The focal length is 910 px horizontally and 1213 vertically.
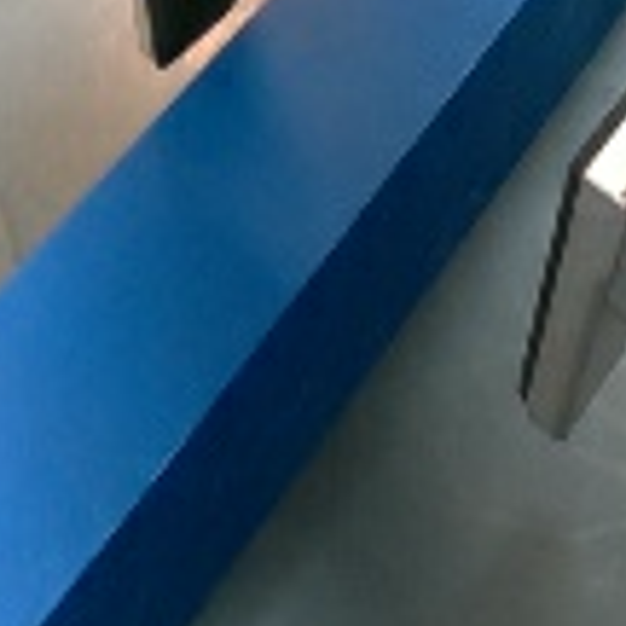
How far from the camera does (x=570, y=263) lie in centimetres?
12.4

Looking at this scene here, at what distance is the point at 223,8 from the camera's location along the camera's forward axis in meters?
0.186

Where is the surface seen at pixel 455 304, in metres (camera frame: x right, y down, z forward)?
(0.028, -0.001, 0.177)

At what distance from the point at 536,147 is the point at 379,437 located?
6.3 cm

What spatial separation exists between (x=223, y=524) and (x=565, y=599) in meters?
0.058

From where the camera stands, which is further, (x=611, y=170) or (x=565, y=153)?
(x=565, y=153)

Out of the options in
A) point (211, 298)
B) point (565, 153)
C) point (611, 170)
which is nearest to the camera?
point (611, 170)

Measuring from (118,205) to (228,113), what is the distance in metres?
0.022

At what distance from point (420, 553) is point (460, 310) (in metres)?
0.040

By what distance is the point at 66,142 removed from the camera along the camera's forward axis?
0.663 ft

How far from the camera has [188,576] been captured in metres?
0.143

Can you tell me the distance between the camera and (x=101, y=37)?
217 millimetres

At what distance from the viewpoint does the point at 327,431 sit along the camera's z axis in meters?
0.166

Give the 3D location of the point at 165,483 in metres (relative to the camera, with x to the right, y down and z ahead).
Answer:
(-0.020, 0.018, 0.125)

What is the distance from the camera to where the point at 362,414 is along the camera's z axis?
168 millimetres

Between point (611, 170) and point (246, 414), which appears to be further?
point (246, 414)

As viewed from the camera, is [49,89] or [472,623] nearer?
[472,623]

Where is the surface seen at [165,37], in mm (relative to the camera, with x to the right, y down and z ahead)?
(-29, -41, 180)

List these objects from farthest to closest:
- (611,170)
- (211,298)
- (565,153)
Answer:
(565,153) → (211,298) → (611,170)

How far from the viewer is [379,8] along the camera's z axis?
16.1 cm

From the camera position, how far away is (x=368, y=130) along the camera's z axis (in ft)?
0.487

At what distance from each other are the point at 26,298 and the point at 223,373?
0.105 ft

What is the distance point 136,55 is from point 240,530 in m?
0.100
